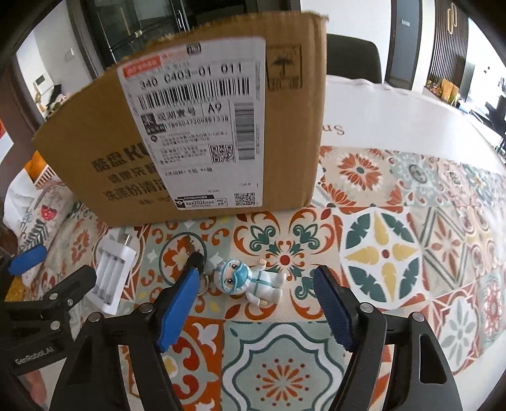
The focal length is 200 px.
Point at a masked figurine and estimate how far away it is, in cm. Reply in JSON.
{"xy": [232, 277], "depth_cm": 12.7}
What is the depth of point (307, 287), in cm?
14.1
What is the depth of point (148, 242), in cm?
18.0
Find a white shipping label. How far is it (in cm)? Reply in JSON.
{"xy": [195, 99], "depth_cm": 8.3}
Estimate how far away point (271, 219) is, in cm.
17.6
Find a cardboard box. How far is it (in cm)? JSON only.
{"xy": [114, 153], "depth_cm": 10.3}
